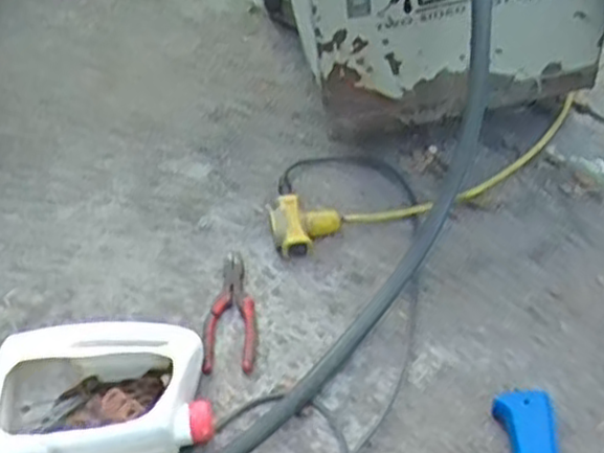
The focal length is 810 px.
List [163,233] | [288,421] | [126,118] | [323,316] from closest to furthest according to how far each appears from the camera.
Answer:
[288,421], [323,316], [163,233], [126,118]

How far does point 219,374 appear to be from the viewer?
0.97 m

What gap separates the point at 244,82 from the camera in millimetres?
1327

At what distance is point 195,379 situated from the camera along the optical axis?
0.93 metres

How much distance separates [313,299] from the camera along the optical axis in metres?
1.04

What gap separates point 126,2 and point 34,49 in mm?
194

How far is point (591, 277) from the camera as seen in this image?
1030 mm

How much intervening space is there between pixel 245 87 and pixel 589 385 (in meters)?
0.71

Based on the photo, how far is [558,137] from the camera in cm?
117.3

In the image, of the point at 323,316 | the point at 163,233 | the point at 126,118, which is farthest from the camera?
the point at 126,118

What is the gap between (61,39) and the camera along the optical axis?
4.811 ft

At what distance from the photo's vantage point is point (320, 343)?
98.0cm

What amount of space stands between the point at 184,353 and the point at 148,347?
4.5 centimetres

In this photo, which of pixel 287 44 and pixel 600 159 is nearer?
pixel 600 159

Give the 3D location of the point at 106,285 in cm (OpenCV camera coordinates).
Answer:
(-25.9, 7.8, 107.0)

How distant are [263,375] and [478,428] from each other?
254 millimetres

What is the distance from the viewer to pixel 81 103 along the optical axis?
51.96 inches

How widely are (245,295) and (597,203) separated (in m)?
0.49

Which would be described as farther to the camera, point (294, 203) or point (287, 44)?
point (287, 44)

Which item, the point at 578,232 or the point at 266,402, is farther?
the point at 578,232

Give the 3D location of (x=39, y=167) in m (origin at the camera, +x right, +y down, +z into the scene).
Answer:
(-0.399, -0.089, 1.228)

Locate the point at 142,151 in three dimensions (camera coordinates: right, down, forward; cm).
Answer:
(-24.4, -11.5, 123.9)

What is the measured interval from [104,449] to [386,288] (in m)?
0.39
